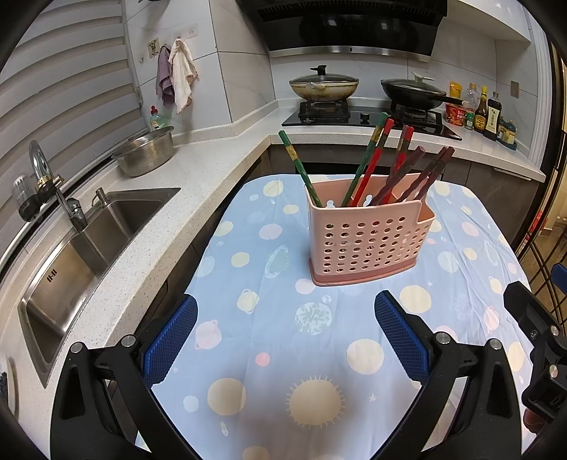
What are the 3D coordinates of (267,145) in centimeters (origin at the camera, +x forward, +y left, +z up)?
(73.9, 6.0, 30.0)

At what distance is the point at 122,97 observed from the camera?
2.066 ft

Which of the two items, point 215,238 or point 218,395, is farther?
point 215,238

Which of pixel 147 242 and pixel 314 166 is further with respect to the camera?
pixel 314 166

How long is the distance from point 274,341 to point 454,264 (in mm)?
335

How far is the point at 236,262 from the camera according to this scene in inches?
14.74

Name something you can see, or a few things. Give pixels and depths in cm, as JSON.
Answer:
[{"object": "pink holder", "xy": [369, 241], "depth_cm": 26.1}, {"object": "dotted cloth", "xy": [284, 354], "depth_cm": 24.8}]

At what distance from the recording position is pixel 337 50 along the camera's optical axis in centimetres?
82.1

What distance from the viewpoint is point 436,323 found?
0.778 feet

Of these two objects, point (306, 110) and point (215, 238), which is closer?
point (215, 238)

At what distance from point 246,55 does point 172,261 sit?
3.041 feet

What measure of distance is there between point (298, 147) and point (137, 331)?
0.734 metres

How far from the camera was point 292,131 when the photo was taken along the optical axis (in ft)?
2.438

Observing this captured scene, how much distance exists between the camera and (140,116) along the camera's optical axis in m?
0.763

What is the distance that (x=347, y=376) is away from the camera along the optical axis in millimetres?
214

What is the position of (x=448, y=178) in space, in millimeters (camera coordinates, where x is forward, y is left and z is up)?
(653, -637, 197)

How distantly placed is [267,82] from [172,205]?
0.958 m

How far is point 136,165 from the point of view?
62.2 centimetres
